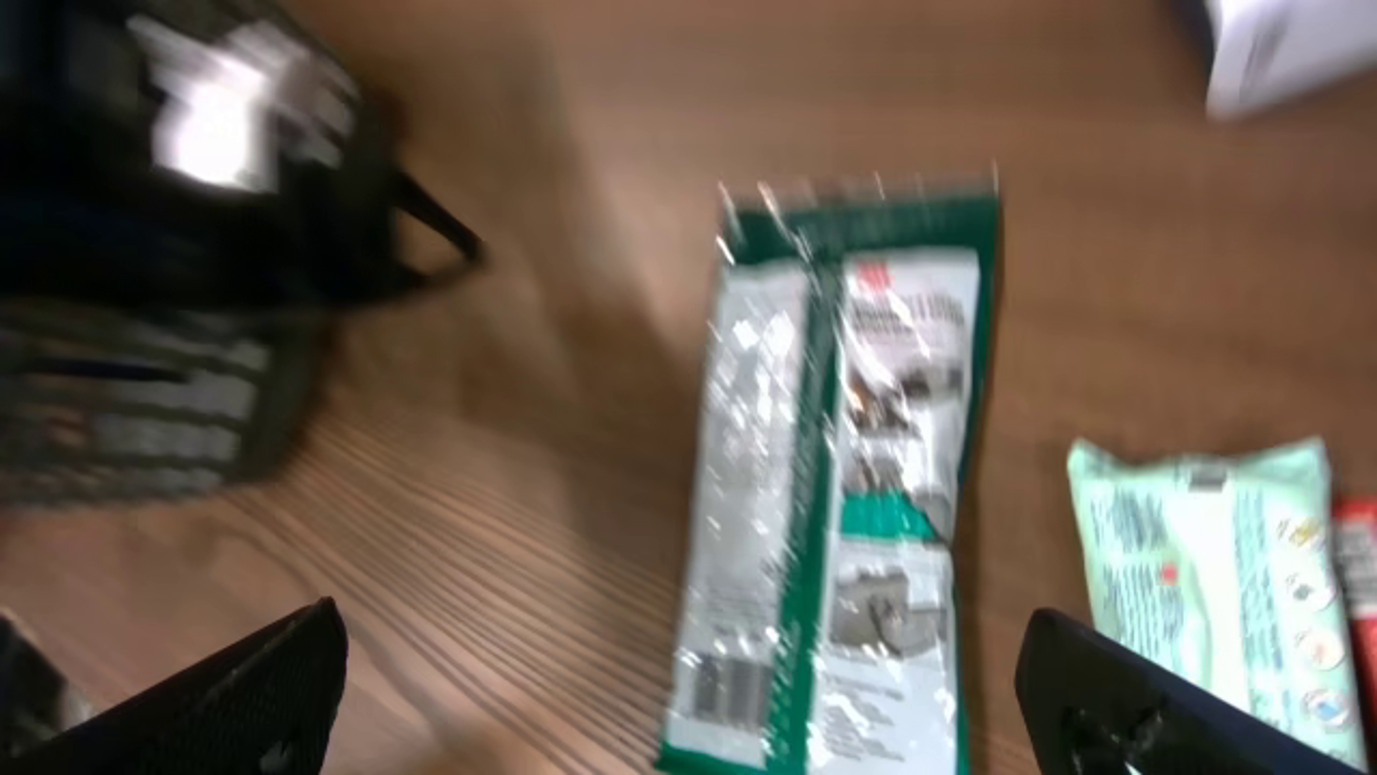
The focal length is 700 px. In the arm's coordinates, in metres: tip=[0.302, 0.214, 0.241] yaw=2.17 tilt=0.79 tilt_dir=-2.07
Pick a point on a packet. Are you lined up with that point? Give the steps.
Packet: at (1201, 526)
Where the gripper would land, going straight down: (906, 593)
Offset right in the picture ≈ 0.108 m
Offset up in the picture ≈ 0.027 m
Picture right, in the arm's axes = (cos(yaw), sin(yaw)) = (cos(2.17), sin(2.17)) = (-0.564, 0.826)
Picture up, in the arm's axes = (-sin(yaw), cos(yaw)) = (-0.826, -0.564)
Move = offset right * picture right + offset up * picture up = 0.108 * (-0.564, 0.826) + 0.027 * (-0.826, -0.564) = (-0.083, 0.074) m
New position = tip + move = (0.302, 0.214) + (-0.083, 0.074) = (0.219, 0.288) m
Length of the move = sqrt((-0.083)^2 + 0.074^2) = 0.111 m
Lined up (within 0.02 m)? 0.111 >= 0.02, so no
